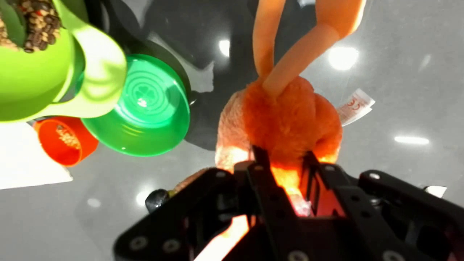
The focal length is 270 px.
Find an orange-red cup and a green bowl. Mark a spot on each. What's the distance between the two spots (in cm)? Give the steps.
Orange-red cup: at (68, 141), depth ≈ 35.7 cm
Green bowl: at (142, 129), depth ≈ 34.4 cm
Offset across the image ≈ 10.6 cm
Depth offset = 35.7 - 34.4 = 1.3 cm
Straight-line distance = √(offset across the image² + depth offset²) = √(10.6² + 1.3²) = 10.7 cm
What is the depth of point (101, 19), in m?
0.279
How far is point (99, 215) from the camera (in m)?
0.459
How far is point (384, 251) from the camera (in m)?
0.071
